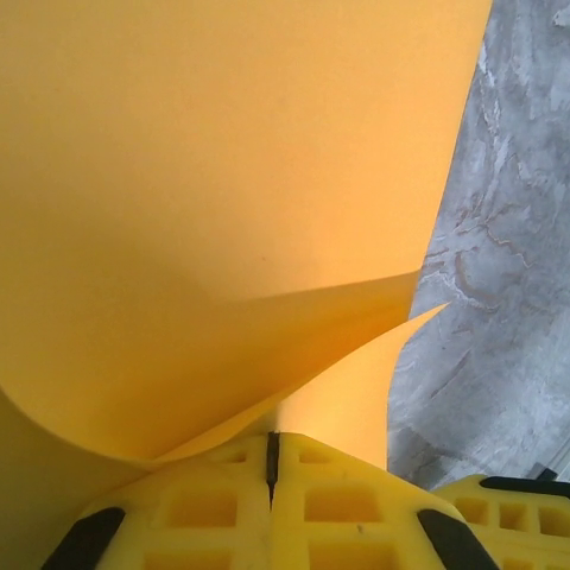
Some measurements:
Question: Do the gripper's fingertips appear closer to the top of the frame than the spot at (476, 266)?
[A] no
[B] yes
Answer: A

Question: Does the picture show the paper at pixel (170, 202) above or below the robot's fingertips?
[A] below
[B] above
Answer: B

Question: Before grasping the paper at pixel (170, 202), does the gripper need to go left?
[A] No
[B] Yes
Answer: B

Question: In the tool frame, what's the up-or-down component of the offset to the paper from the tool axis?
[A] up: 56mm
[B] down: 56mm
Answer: A

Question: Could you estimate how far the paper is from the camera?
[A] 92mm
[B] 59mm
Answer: B

